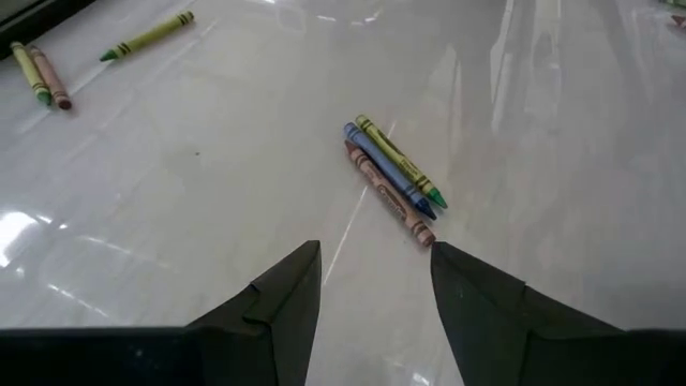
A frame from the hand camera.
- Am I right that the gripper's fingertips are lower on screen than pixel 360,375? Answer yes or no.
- No
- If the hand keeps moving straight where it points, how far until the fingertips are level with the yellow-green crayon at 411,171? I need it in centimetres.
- 12.2 cm
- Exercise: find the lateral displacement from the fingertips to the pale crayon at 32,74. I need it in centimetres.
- Left by 25.1 cm
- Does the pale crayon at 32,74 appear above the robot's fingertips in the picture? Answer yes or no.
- Yes
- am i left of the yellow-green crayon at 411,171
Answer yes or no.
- Yes
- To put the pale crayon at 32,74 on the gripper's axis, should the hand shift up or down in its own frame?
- Up
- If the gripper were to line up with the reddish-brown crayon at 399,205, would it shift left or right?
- Right
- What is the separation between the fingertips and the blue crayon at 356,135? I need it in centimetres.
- 14.6 cm
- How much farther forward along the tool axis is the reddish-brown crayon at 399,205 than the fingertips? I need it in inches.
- 4.0 in
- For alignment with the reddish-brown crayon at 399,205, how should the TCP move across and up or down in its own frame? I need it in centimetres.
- Right by 2.2 cm and down by 2.2 cm
